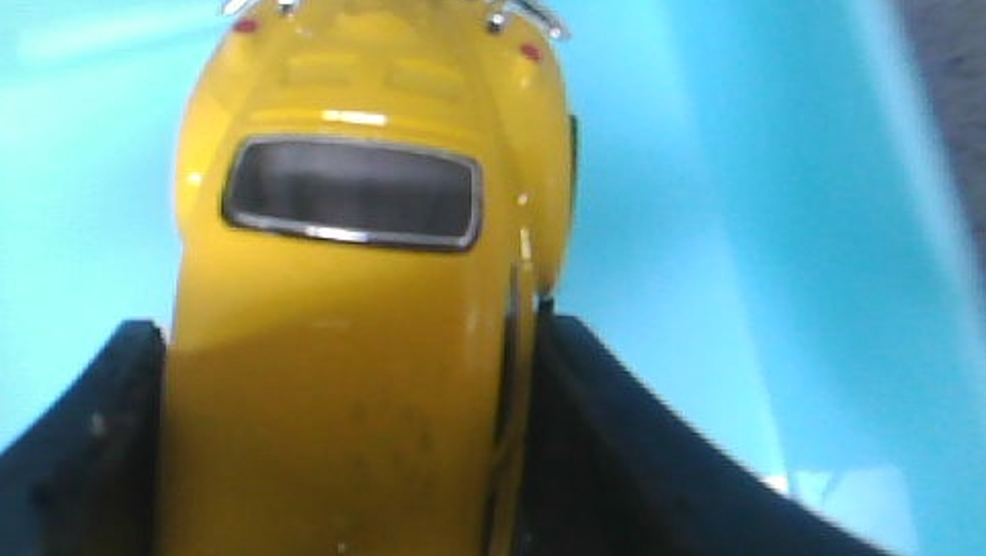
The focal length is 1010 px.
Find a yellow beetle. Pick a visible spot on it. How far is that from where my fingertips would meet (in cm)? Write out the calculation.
Where the fingertips would meet: pixel (341, 443), depth ≈ 11.6 cm
Yellow beetle: pixel (378, 161), depth ≈ 10.4 cm
Ahead = object depth − fingertip depth = 10.4 − 11.6 = -1.2 cm
Right of the fingertips ≈ 0.4 cm
Down from the fingertips ≈ -3.2 cm
Straight-line distance = √(ahead² + right² + down²) = √((-1.2)² + 0.4² + (-3.2)²) = 3.4 cm
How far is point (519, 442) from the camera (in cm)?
10.7
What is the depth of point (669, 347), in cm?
25.1
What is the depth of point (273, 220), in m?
0.102
